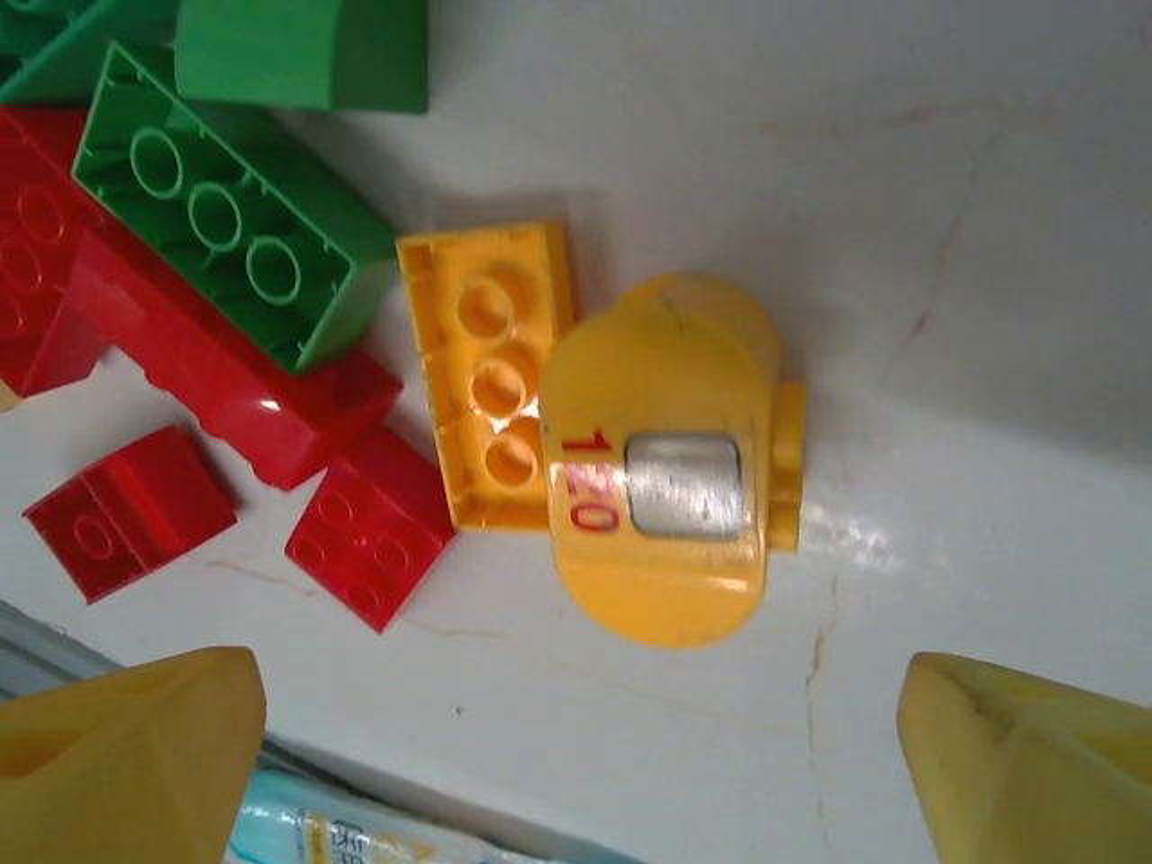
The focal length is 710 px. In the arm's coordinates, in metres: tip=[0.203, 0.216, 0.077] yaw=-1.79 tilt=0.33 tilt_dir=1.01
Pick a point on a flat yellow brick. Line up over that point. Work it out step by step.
Flat yellow brick: at (490, 369)
Where the gripper would land: (639, 564)
Offset right in the image ≈ -0.038 m
Offset up in the image ≈ 0.024 m
Image right, in the arm's axes = (cos(yaw), sin(yaw)) = (cos(-1.79), sin(-1.79)) = (-0.217, -0.976)
Image up, in the arm's axes = (-sin(yaw), cos(yaw)) = (0.976, -0.217)
Move = offset right * image right + offset up * image up = -0.038 * (-0.217, -0.976) + 0.024 * (0.976, -0.217) = (0.032, 0.032) m
Goal = tip + move = (0.203, 0.216) + (0.032, 0.032) = (0.235, 0.248) m
Distance to move = sqrt(0.032^2 + 0.032^2) = 0.045 m
Already lined up (within 0.02 m)? 0.045 >= 0.02, so no
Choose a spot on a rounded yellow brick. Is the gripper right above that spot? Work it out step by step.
Rounded yellow brick: at (663, 483)
Where the gripper would land: (639, 564)
Offset right in the image ≈ 0.004 m
Offset up in the image ≈ 0.015 m
Image right, in the arm's axes = (cos(yaw), sin(yaw)) = (cos(-1.79), sin(-1.79)) = (-0.217, -0.976)
Image up, in the arm's axes = (-sin(yaw), cos(yaw)) = (0.976, -0.217)
Move = offset right * image right + offset up * image up = 0.004 * (-0.217, -0.976) + 0.015 * (0.976, -0.217) = (0.014, -0.007) m
Goal = tip + move = (0.203, 0.216) + (0.014, -0.007) = (0.217, 0.209) m
Distance to move = sqrt(0.014^2 + (-0.007)^2) = 0.016 m
Lined up (within 0.02 m)? 0.016 < 0.02, so yes
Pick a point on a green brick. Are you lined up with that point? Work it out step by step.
Green brick: at (225, 216)
Where the gripper would land: (639, 564)
Offset right in the image ≈ -0.091 m
Offset up in the image ≈ 0.055 m
Image right, in the arm's axes = (cos(yaw), sin(yaw)) = (cos(-1.79), sin(-1.79)) = (-0.217, -0.976)
Image up, in the arm's axes = (-sin(yaw), cos(yaw)) = (0.976, -0.217)
Move = offset right * image right + offset up * image up = -0.091 * (-0.217, -0.976) + 0.055 * (0.976, -0.217) = (0.073, 0.077) m
Goal = tip + move = (0.203, 0.216) + (0.073, 0.077) = (0.276, 0.293) m
Distance to move = sqrt(0.073^2 + 0.077^2) = 0.106 m
Lined up (within 0.02 m)? 0.106 >= 0.02, so no
